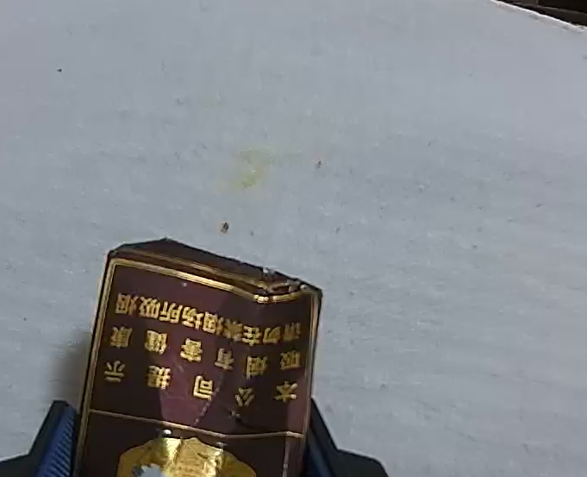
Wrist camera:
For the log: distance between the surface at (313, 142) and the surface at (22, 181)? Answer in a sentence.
A straight line from the surface at (313, 142) to the surface at (22, 181) would be 10.6 cm long.
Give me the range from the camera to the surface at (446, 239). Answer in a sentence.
The picture puts the surface at (446, 239) at a depth of 17.3 cm.
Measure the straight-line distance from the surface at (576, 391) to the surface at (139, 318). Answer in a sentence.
The distance of the surface at (576, 391) from the surface at (139, 318) is about 13.7 cm.
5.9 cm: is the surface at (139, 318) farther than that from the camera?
Yes.
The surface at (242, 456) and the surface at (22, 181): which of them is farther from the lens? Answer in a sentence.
In this photo, of the surface at (242, 456) and the surface at (22, 181), the more distant one is the surface at (22, 181).
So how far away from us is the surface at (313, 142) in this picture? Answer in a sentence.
The camera sees the surface at (313, 142) at a depth of 18.9 cm.
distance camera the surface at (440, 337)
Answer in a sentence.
The distance between the lens and the surface at (440, 337) is 15.6 cm.
